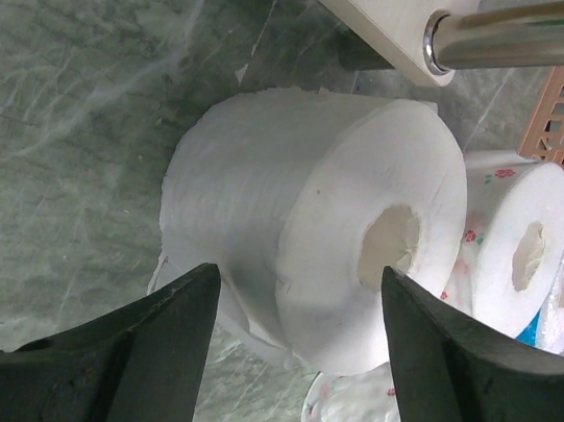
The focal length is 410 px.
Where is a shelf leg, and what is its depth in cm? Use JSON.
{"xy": [537, 38], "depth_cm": 16.5}
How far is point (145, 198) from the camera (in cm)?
19.4
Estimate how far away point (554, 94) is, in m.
0.429
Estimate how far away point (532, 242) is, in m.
0.240
